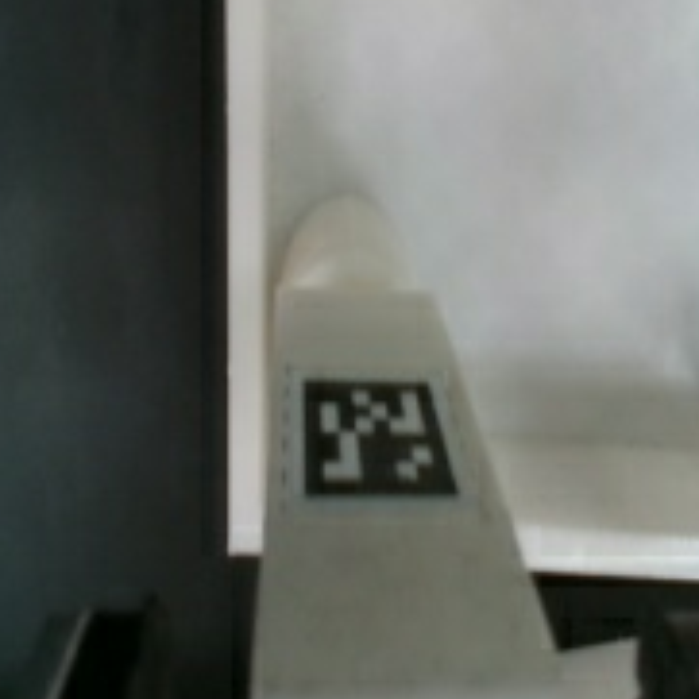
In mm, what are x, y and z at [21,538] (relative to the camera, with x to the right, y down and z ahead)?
(-89, 29, 169)

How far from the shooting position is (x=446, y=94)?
14.3 cm

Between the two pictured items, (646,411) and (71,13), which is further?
(646,411)

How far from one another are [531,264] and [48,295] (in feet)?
0.397

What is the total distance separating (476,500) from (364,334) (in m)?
0.032

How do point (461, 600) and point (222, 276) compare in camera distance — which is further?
point (222, 276)

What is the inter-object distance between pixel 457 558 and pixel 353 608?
0.013 meters

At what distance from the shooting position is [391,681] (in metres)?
0.058

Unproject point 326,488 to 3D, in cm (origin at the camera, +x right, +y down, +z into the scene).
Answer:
(-0.3, 1.0, 7.7)

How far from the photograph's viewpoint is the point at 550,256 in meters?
0.154

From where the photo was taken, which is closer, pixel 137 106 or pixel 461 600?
pixel 461 600

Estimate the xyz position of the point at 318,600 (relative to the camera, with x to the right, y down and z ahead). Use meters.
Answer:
(-0.003, 0.015, 0.065)

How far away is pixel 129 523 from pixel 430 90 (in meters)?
0.104

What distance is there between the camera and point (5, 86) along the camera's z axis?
141 millimetres

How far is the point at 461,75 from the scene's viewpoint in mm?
143

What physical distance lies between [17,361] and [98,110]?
1.73 inches

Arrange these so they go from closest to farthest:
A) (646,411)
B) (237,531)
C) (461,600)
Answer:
(461,600) < (237,531) < (646,411)

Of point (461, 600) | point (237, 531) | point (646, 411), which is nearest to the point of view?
point (461, 600)

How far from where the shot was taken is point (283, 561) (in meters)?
0.068

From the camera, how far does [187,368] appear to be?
16.0 centimetres

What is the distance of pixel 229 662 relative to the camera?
0.597 ft

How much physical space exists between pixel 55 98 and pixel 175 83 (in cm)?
2.7

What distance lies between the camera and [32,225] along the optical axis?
0.149m
